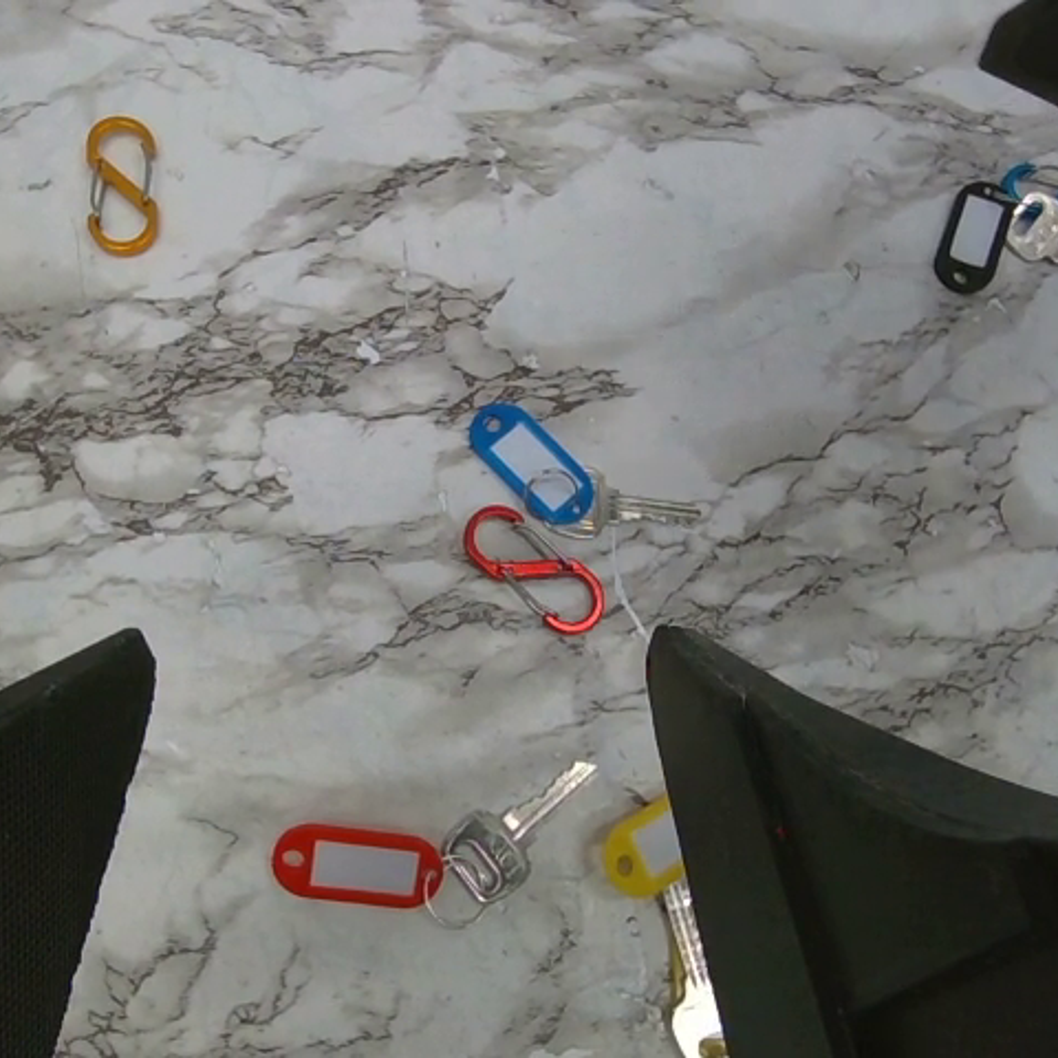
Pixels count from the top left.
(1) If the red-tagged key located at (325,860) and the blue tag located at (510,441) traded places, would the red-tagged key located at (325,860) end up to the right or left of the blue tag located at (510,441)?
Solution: right
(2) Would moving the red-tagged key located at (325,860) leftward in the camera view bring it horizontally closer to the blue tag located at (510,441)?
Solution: no
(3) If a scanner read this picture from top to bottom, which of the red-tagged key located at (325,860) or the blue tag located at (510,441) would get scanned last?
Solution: the red-tagged key
